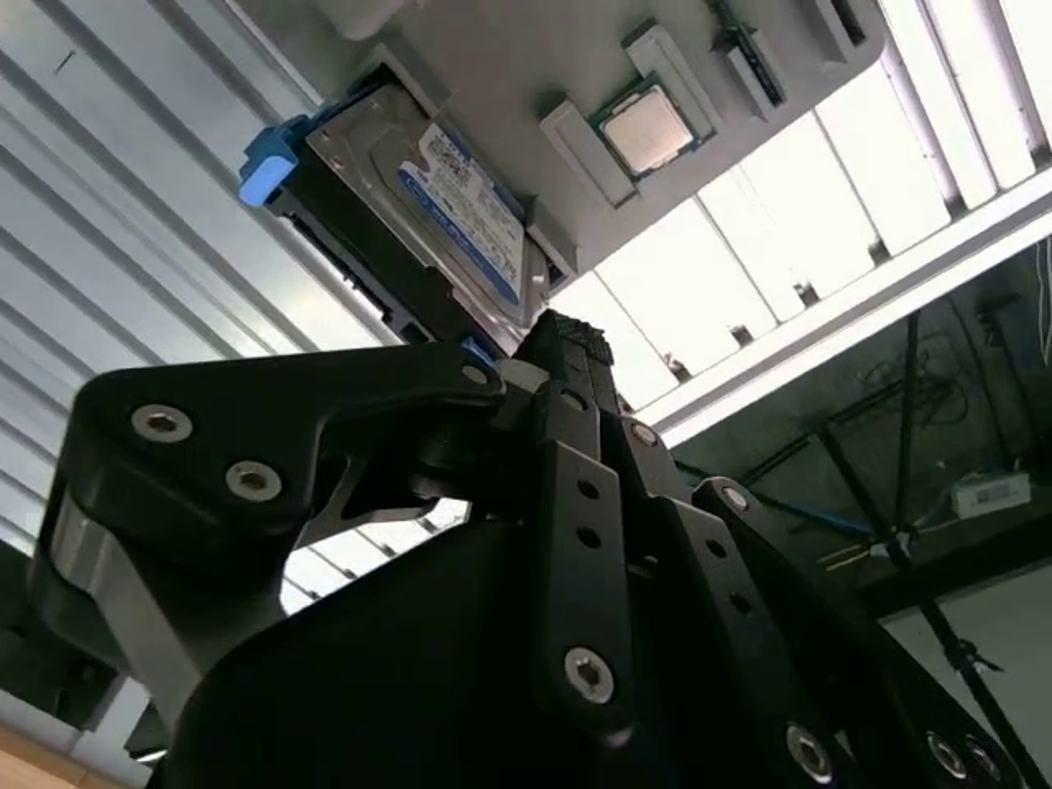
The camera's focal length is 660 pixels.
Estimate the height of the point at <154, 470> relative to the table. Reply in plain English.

The point at <154, 470> is 10.9 inches above the table.

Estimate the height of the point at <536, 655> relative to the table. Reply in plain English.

The point at <536, 655> is 11.4 inches above the table.

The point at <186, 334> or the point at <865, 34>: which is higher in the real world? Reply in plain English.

The one that's higher is the point at <865, 34>.

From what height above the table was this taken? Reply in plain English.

The camera is 12.9 inches above the table.

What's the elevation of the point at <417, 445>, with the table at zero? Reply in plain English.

Measured up from the table, the point at <417, 445> is at 9.6 inches.

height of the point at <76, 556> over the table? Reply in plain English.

Measured up from the table, the point at <76, 556> is at 10.9 inches.

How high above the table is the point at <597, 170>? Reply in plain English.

Measured up from the table, the point at <597, 170> is at 0.7 inches.

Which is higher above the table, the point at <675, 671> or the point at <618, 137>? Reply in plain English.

The one that's higher is the point at <675, 671>.

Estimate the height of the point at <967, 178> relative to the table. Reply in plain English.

The point at <967, 178> is 0.0 inches above the table.

